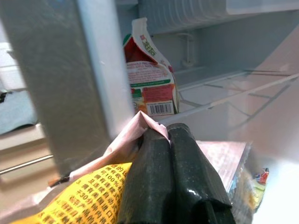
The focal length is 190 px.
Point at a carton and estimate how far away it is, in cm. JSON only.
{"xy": [149, 77], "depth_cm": 17.6}
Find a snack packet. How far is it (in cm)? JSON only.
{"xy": [84, 196], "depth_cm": 6.2}
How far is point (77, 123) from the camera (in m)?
0.09
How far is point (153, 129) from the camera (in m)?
0.09
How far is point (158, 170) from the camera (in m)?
0.06
